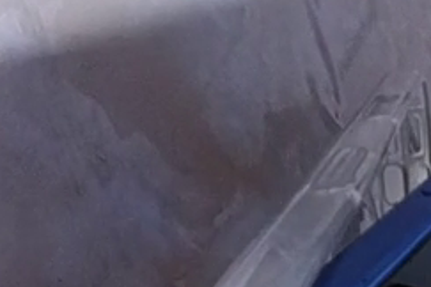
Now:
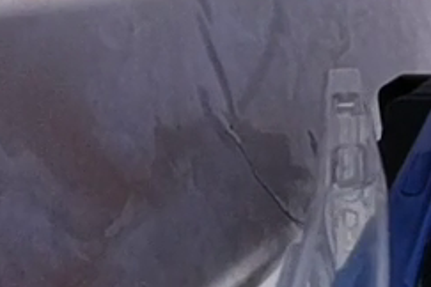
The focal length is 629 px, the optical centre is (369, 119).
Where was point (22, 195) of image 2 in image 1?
[132, 179]
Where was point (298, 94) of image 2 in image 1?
[398, 85]
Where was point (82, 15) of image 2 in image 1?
out of view
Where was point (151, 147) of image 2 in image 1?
[261, 134]
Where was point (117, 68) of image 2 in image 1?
[229, 50]
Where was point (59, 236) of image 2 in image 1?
[169, 223]
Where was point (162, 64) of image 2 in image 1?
[272, 48]
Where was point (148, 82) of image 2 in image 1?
[258, 66]
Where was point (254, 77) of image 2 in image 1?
[358, 65]
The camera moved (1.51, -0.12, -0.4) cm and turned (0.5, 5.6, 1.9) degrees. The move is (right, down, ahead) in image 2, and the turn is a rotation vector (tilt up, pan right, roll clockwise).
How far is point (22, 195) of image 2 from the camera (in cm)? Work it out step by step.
Same point in image 1: (132, 179)
Lens distortion: too large to triangulate
Estimated depth ≈ 12.0 cm
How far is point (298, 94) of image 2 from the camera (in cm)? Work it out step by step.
Same point in image 1: (398, 85)
Lens distortion: small
Without the rotation = (398, 85) rotated by (-0.5, -5.6, -1.9) degrees = (335, 91)
Parallax in x = 335 − 298 = 37 px
Pixels from centre = 335 − 369 = -34 px
Depth = (focal length × move right − pixels from centre × move ahead) / parallax = (629 × 1.51 − (-34) × (-0.4)) / 37 = (949.79 − 13.6) / 37 = 936.19 / 37 = 25.3 cm
